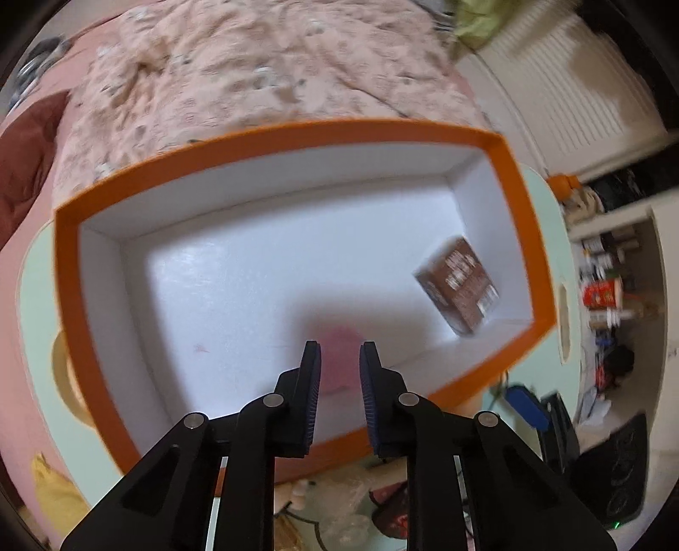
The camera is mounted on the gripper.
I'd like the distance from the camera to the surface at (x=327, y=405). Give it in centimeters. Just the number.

14.4

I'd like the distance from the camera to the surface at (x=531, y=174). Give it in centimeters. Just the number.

24.1

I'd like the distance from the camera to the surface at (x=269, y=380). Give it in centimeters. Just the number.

14.0

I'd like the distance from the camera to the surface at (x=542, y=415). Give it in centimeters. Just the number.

13.1

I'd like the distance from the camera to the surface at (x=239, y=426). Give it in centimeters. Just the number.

6.2

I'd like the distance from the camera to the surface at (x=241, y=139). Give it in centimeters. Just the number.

8.8

